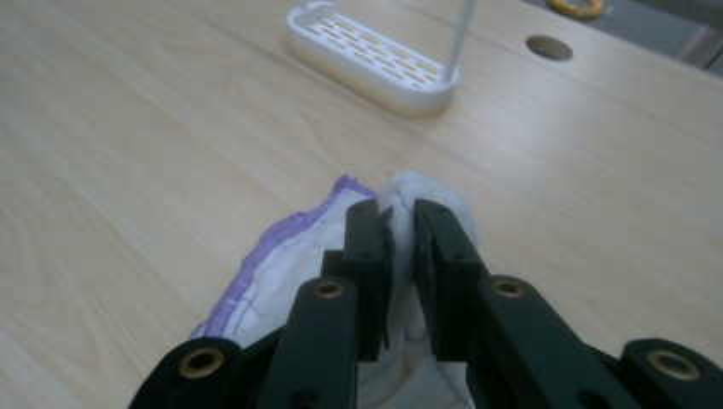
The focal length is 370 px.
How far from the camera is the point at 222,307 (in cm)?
18.8

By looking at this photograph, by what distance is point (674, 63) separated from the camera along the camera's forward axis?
0.382 meters

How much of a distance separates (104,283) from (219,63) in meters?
0.207

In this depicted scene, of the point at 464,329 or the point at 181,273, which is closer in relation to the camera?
the point at 464,329

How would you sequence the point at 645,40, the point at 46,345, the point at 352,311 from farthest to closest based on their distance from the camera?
the point at 645,40 → the point at 46,345 → the point at 352,311

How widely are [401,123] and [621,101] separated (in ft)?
0.695

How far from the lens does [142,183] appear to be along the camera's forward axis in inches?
9.35

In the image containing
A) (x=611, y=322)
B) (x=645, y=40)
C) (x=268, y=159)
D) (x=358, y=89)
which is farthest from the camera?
(x=645, y=40)

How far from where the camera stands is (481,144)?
0.936 feet

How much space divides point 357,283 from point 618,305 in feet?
0.667

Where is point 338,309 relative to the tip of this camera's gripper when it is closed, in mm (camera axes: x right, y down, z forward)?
(-13, 10, -48)

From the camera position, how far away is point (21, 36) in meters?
0.319

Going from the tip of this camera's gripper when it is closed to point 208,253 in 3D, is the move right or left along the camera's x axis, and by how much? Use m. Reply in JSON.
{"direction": "left", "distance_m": 0.096}

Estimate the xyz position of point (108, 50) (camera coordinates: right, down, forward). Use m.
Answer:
(-0.219, -0.135, 0.319)

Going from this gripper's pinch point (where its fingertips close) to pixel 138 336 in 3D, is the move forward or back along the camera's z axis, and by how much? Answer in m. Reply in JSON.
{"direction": "forward", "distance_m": 0.070}

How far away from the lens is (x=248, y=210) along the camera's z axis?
232 millimetres

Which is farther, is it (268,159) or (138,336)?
(268,159)

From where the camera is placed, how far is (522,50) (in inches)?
14.73

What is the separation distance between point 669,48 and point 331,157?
2.135m

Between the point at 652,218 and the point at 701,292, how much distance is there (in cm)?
5.4

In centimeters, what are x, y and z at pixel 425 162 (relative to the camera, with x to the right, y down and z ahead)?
(4.8, -3.1, 26.9)

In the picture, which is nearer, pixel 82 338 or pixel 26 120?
pixel 82 338

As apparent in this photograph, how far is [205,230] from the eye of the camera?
0.724ft

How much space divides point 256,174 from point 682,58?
1.902 metres

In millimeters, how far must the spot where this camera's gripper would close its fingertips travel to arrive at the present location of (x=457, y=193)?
154

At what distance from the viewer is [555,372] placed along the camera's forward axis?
51 millimetres

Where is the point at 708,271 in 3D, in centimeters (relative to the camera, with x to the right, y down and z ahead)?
(21.7, 4.1, 22.9)
